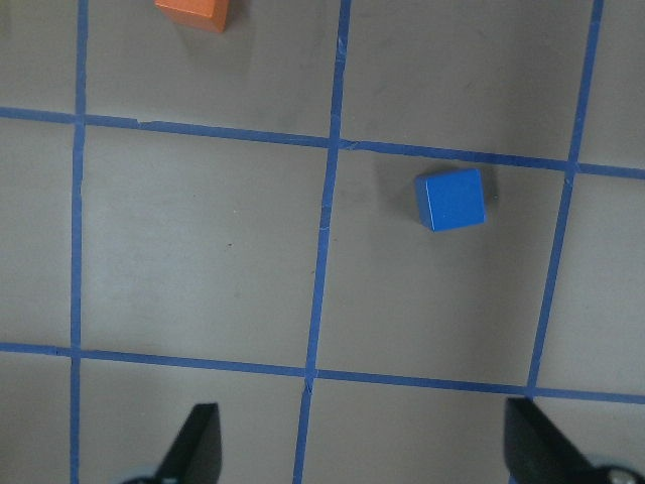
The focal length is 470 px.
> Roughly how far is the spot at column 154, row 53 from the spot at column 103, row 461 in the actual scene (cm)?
42.9 centimeters
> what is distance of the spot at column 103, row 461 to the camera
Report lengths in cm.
50.8 centimeters
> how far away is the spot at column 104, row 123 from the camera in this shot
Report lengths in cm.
45.1 centimeters
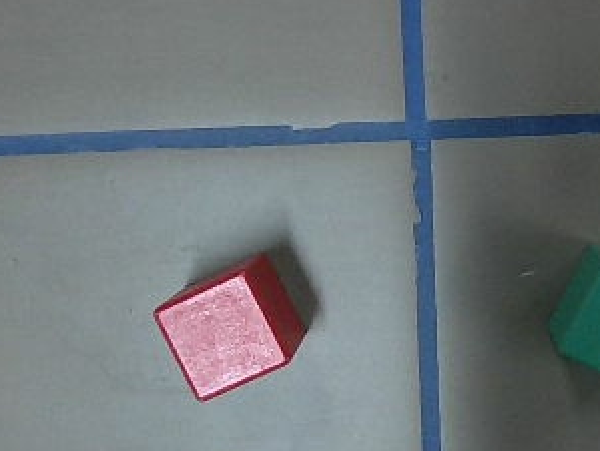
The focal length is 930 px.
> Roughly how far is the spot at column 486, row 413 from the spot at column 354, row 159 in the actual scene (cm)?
14.8 centimeters
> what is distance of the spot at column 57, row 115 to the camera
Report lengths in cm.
48.0 centimeters
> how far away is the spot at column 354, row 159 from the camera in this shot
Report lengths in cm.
46.2 centimeters
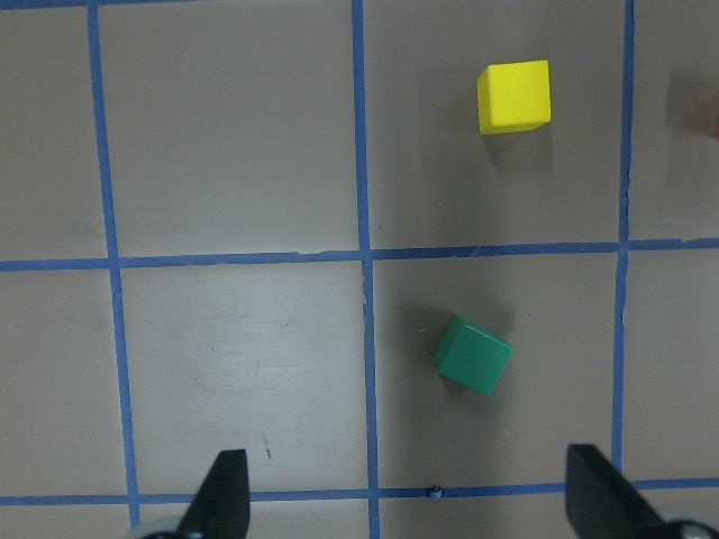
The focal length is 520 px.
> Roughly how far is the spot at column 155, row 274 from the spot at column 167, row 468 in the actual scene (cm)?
19.4 centimeters
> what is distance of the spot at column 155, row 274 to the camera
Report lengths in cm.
49.4 centimeters
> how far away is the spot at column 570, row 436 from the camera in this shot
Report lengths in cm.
51.0 centimeters
